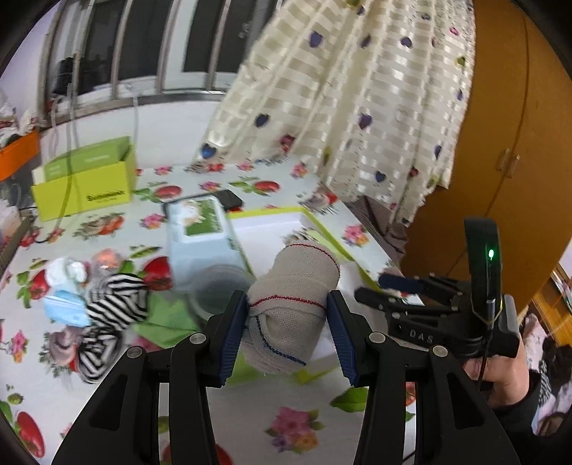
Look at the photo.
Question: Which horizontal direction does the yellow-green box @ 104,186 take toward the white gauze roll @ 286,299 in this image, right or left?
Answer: Right

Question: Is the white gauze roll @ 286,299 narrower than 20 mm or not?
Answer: No

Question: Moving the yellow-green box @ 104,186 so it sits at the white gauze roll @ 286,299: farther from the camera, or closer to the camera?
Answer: Closer

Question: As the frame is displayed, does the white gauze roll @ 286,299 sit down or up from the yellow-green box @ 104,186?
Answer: Down

